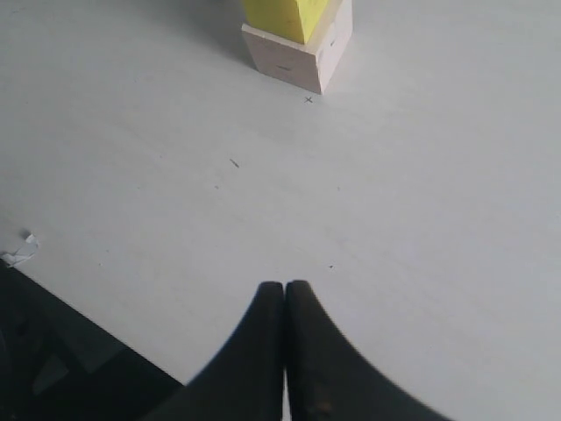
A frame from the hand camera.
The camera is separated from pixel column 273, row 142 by 469 mm.
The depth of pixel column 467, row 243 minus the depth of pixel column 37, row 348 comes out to -148 mm.
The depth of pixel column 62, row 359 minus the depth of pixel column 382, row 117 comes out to 97 mm.
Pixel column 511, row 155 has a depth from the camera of 418 mm.
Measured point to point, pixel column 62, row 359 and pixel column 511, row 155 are 567 mm apart.
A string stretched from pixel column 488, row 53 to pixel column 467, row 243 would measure 197 mm.
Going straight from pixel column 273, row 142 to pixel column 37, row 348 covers 402 mm.
